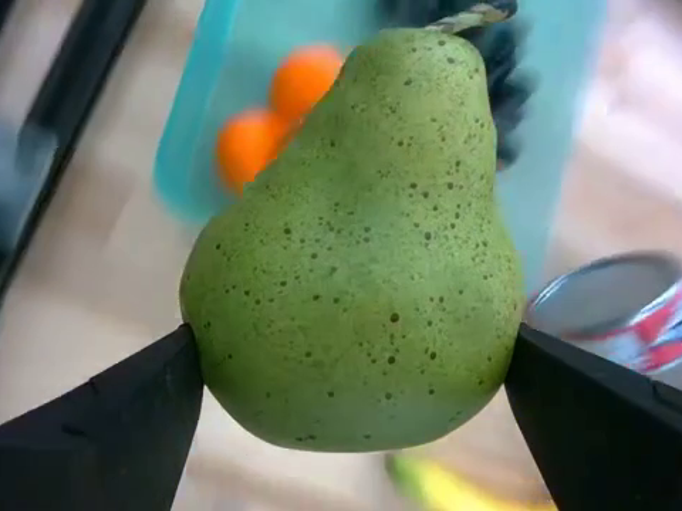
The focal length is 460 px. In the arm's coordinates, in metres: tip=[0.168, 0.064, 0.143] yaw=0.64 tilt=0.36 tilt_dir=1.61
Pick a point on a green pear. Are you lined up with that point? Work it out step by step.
Green pear: at (357, 247)
Spot straight below the gripper: (357, 340)
Offset right in the picture ~ -0.007 m
Offset up in the picture ~ 0.023 m
Picture right, in the arm's axes = (cos(yaw), sin(yaw)) = (cos(0.64), sin(0.64)) = (0.802, 0.597)
Picture up, in the arm's axes = (-sin(yaw), cos(yaw)) = (-0.597, 0.802)
Move = offset right * picture right + offset up * picture up = -0.007 * (0.802, 0.597) + 0.023 * (-0.597, 0.802) = (-0.019, 0.014) m
Target = tip + move = (0.168, 0.064) + (-0.019, 0.014) = (0.149, 0.078) m
Distance to move = sqrt((-0.019)**2 + 0.014**2) = 0.024 m
Lined up (within 0.02 m)? 0.024 >= 0.02, so no
